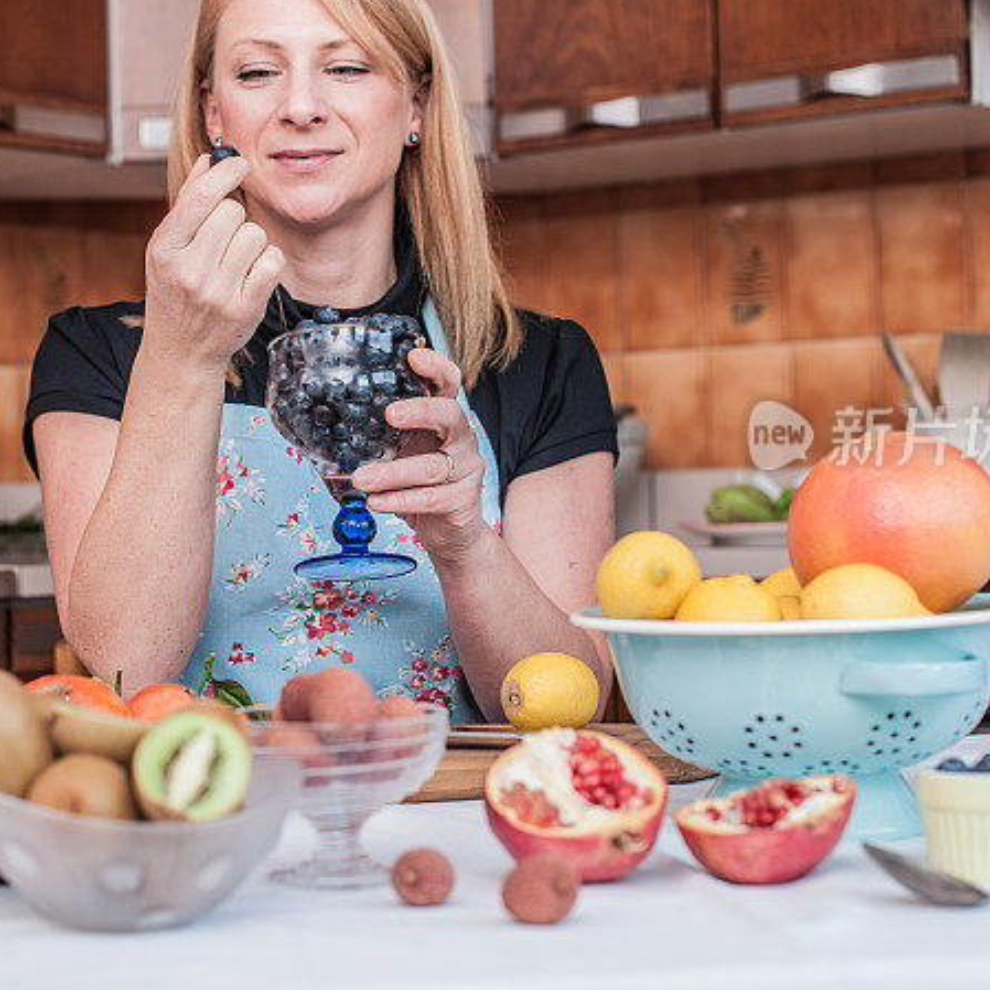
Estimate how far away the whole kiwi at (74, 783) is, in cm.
75.0
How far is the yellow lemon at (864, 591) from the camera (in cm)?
92.8
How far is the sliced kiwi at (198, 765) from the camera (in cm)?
75.9
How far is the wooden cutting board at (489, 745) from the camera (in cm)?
120.7
